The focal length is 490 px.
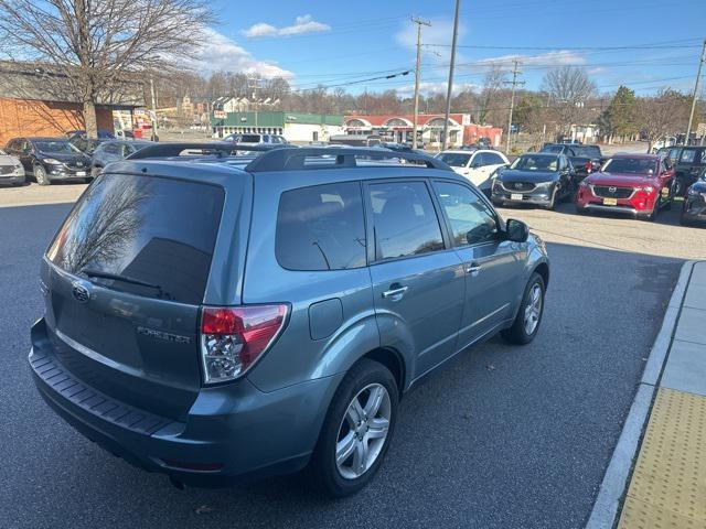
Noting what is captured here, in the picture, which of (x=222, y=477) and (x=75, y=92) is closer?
(x=222, y=477)

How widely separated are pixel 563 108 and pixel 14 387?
78.6m

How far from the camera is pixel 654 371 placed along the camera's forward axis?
437 cm

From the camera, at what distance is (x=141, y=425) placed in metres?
2.18

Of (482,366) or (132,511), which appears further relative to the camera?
(482,366)

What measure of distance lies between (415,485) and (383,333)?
37.5 inches

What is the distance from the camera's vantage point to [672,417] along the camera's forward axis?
3.61 meters

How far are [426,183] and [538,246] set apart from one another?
2023mm

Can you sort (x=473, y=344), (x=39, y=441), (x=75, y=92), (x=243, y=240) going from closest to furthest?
(x=243, y=240) → (x=39, y=441) → (x=473, y=344) → (x=75, y=92)

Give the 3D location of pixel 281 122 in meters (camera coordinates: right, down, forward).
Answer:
(-10.25, -20.42, 70.56)

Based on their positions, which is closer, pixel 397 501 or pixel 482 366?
pixel 397 501

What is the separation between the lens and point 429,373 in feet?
11.0

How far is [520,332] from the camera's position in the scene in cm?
475

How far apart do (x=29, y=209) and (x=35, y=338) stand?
11363 millimetres

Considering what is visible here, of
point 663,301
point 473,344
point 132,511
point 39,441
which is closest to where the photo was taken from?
point 132,511

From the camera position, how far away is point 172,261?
2186 mm

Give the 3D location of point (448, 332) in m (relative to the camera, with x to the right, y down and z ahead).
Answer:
(0.67, 0.47, 3.42)

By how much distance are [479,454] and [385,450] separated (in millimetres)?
660

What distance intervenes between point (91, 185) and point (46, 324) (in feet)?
2.80

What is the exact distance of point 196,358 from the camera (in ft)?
6.75

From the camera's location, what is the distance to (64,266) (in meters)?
2.61

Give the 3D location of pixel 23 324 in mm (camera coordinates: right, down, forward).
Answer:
(-3303, 603, 4914)

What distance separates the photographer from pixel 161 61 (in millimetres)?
25422
